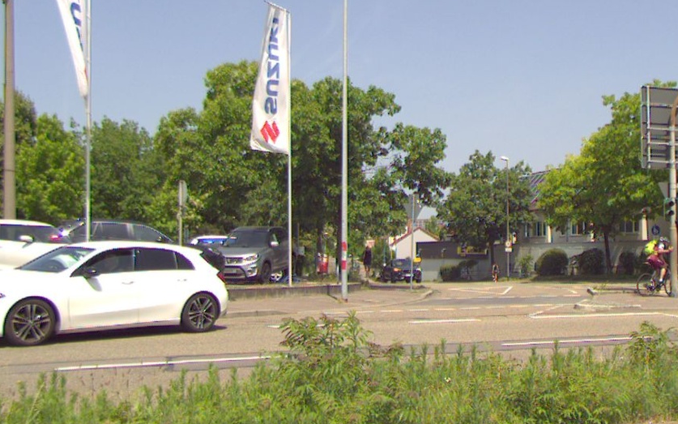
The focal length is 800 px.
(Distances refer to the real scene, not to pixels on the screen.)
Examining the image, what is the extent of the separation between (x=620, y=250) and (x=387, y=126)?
29.1m

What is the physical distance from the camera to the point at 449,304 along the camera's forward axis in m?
18.3

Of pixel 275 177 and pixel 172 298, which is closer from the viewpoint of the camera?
pixel 172 298

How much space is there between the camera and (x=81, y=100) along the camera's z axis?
17586 mm

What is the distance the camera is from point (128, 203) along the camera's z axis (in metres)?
79.5

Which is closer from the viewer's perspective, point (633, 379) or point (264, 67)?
point (633, 379)

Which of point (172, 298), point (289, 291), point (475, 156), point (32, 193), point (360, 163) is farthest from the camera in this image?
point (475, 156)

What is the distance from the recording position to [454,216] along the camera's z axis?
70.0 meters

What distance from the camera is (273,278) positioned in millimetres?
24074

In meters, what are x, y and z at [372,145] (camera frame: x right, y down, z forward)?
(1.38, -2.53, 31.93)

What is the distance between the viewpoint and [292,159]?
95.8ft

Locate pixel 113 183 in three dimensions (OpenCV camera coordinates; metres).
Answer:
(-22.12, -2.62, 81.71)

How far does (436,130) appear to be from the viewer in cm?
3003

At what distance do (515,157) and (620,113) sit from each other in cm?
2160

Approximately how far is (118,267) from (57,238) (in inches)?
285

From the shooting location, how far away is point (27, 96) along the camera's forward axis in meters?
66.4

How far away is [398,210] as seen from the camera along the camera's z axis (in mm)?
29863

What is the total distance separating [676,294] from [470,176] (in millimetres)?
47638

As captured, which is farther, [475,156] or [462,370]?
[475,156]

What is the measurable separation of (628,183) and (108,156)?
53.9 meters

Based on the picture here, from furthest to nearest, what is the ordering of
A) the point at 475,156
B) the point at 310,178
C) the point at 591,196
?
the point at 475,156 → the point at 591,196 → the point at 310,178

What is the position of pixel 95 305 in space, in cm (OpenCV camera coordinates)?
(-350, 131, 1198)

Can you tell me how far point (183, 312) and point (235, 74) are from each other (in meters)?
50.9
